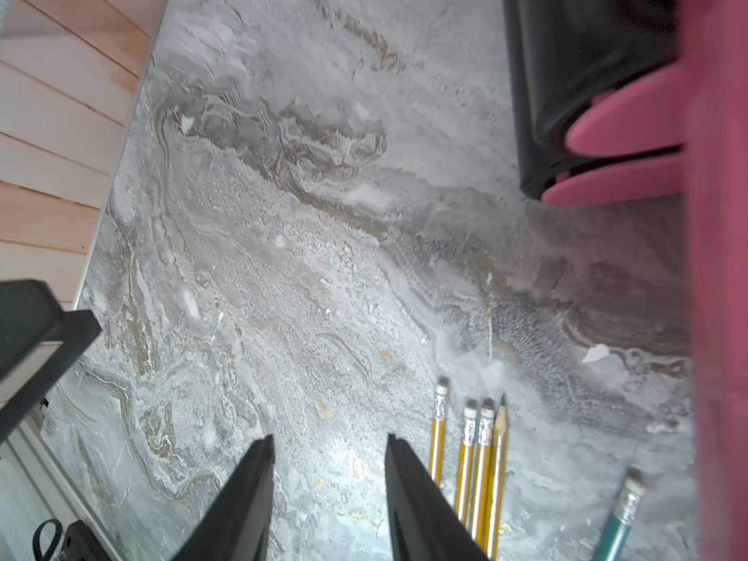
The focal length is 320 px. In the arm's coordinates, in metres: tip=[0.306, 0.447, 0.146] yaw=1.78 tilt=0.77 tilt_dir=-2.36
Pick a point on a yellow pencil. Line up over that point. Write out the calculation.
Yellow pencil: pixel (464, 501)
Going straight down, the gripper lands at: (334, 455)
Gap right in the image ≈ 0.019 m
Gap up in the image ≈ -0.058 m
Image right, in the arm's axes = (cos(yaw), sin(yaw)) = (cos(1.78), sin(1.78)) = (-0.208, 0.978)
Image up, in the arm's axes = (-sin(yaw), cos(yaw)) = (-0.978, -0.208)
Move = gap right * image right + gap up * image up = 0.019 * (-0.208, 0.978) + (-0.058) * (-0.978, -0.208) = (0.053, 0.031) m
Goal = tip + move = (0.306, 0.447) + (0.053, 0.031) = (0.359, 0.478) m
Length of the move = sqrt(0.053^2 + 0.031^2) = 0.061 m
Lined up before moving (within 0.02 m)? 0.061 >= 0.02, so no
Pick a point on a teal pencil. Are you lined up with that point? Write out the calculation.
Teal pencil: pixel (617, 527)
Going straight down, the gripper lands at: (334, 455)
Gap right in the image ≈ 0.090 m
Gap up in the image ≈ -0.055 m
Image right, in the arm's axes = (cos(yaw), sin(yaw)) = (cos(1.78), sin(1.78)) = (-0.208, 0.978)
Image up, in the arm's axes = (-sin(yaw), cos(yaw)) = (-0.978, -0.208)
Move = gap right * image right + gap up * image up = 0.090 * (-0.208, 0.978) + (-0.055) * (-0.978, -0.208) = (0.035, 0.099) m
Goal = tip + move = (0.306, 0.447) + (0.035, 0.099) = (0.341, 0.546) m
Length of the move = sqrt(0.035^2 + 0.099^2) = 0.105 m
Lined up (within 0.02 m)? 0.105 >= 0.02, so no
